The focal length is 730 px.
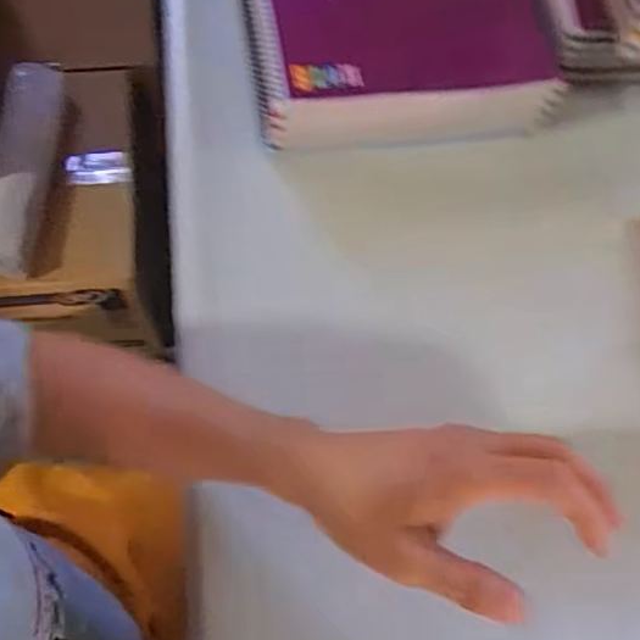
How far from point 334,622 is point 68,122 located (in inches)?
29.73

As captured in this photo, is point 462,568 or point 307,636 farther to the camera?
point 307,636

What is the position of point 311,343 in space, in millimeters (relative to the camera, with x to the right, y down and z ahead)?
(-6, 15, 488)

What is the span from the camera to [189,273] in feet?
1.684

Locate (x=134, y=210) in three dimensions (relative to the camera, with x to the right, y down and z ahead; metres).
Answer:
(-0.248, -0.147, 0.981)

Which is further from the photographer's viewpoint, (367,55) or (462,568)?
(367,55)

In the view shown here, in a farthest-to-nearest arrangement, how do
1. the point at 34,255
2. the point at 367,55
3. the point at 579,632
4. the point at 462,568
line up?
the point at 34,255, the point at 367,55, the point at 579,632, the point at 462,568

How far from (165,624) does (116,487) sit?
11.7cm

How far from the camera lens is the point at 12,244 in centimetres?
87.0

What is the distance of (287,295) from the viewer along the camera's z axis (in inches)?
19.90

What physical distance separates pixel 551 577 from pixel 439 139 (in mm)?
315

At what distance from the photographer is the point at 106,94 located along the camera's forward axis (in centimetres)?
102.0

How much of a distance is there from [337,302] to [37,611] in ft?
0.860

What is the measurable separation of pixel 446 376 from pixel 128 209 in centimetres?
63.3

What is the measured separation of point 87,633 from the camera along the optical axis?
1.476 feet

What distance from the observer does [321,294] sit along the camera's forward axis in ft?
1.656

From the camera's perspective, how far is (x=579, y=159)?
1.809 ft

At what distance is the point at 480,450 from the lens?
320 mm

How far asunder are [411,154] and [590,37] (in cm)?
15.9

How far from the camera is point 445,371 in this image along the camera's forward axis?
19.17 inches

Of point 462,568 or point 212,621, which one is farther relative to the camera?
point 212,621

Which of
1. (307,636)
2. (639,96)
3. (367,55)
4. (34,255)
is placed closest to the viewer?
(307,636)

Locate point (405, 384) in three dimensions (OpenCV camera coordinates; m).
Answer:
(0.057, 0.043, 0.487)
